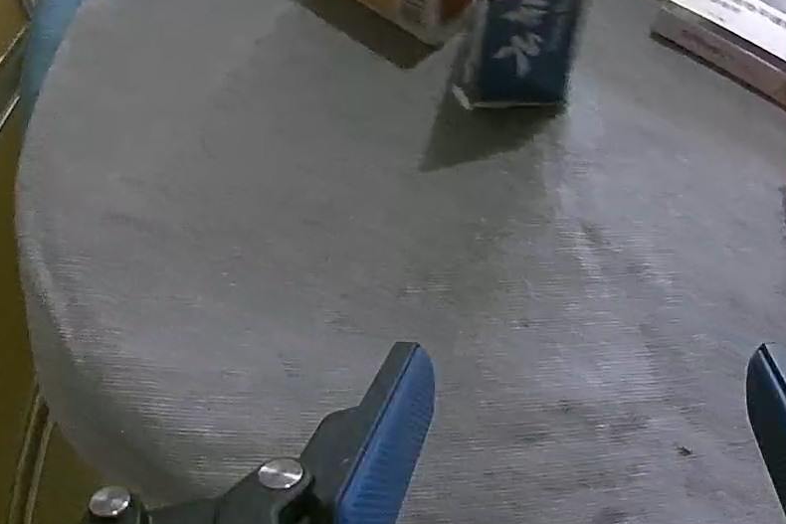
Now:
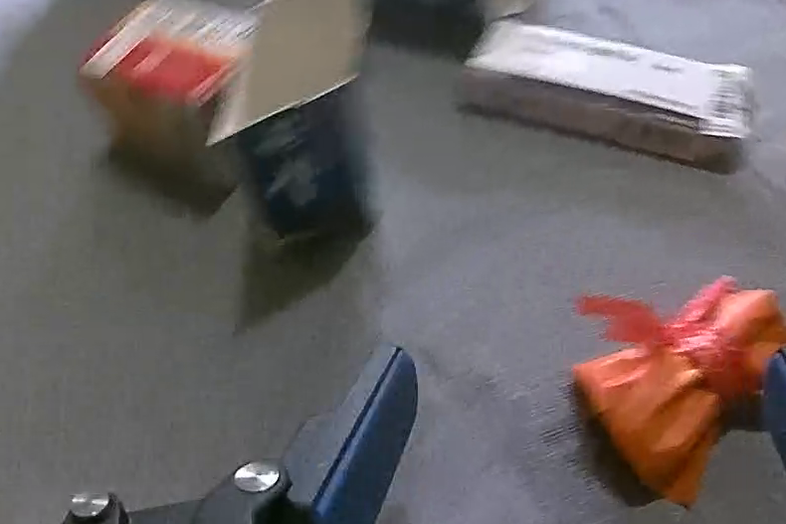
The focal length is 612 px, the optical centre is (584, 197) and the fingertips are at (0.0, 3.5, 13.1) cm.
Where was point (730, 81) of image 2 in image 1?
out of view
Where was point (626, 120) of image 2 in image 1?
out of view
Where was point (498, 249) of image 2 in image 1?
[668, 160]
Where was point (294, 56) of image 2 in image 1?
out of view
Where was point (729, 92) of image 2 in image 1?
out of view
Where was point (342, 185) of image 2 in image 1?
[559, 68]
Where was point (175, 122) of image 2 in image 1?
out of view
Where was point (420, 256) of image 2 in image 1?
[600, 147]
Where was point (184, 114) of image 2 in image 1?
out of view
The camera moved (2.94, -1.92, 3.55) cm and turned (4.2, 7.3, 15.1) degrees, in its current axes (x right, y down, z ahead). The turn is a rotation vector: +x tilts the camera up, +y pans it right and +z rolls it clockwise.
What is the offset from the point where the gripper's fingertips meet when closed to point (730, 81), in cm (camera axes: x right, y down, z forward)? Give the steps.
Match in image 1: out of view, so can't triangulate
Depth ~ 26.1 cm
Right of the camera ~ 6.4 cm
Down from the camera ~ -5.1 cm
From the fingertips = (right, down, depth) - fingertips = (6.4, -5.1, 26.1) - (0.0, 3.5, 13.1) = (6.4, -8.6, 13.0) cm
Between the fingers? no
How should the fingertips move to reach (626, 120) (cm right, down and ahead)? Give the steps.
Match in image 1: out of view, so can't triangulate
Depth ~ 24.7 cm
Right of the camera = (x - centre x) * depth / focal length = (626 - 584) * 24.7 / 612 = 1.7 cm
Down from the camera = (y - centre y) * depth / focal length = (120 - 197) * 24.7 / 612 = -3.1 cm
From the fingertips = (right, down, depth) - fingertips = (1.7, -3.1, 24.7) - (0.0, 3.5, 13.1) = (1.7, -6.6, 11.6) cm
Between the fingers? no
